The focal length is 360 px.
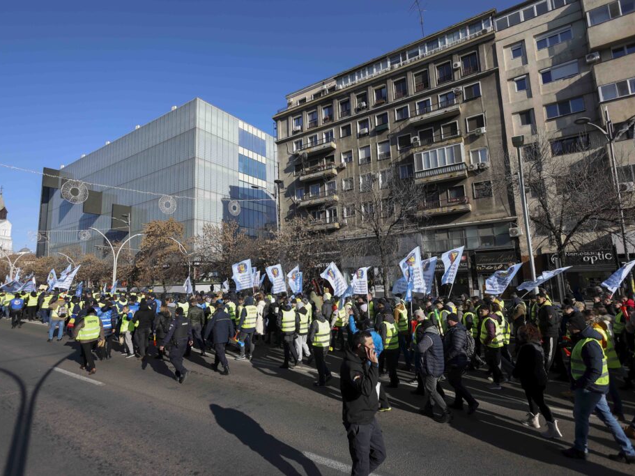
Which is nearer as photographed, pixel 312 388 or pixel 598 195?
pixel 312 388

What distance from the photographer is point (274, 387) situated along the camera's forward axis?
7.89 metres

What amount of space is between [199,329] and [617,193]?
16.8 m

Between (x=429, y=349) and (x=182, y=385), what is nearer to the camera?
(x=429, y=349)

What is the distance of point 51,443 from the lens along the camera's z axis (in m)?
5.17

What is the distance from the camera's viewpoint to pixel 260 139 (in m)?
65.3

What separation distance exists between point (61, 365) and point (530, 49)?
35.5 m

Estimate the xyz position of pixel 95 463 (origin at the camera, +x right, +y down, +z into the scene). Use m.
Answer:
(-2.85, 2.90, 4.58)

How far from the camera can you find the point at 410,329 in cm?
927

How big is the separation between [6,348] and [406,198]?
24.7 meters

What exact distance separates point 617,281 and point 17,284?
1351 inches

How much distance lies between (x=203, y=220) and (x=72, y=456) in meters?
47.8

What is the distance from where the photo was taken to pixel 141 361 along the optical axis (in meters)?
10.5

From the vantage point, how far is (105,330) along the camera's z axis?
11432 millimetres

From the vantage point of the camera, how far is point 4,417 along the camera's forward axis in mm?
6151

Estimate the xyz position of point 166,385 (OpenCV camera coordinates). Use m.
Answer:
(-3.41, 3.32, 8.08)

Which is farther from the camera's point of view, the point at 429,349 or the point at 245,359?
the point at 245,359

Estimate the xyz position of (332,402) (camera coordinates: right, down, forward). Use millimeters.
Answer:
(295, 3194, 6969)

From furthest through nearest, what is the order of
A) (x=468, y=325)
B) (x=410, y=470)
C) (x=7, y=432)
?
(x=468, y=325) > (x=7, y=432) > (x=410, y=470)

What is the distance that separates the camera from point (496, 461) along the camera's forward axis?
183 inches

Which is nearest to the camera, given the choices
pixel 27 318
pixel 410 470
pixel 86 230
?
pixel 410 470

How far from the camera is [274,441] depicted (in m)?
5.21

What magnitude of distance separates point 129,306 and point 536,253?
1056 inches
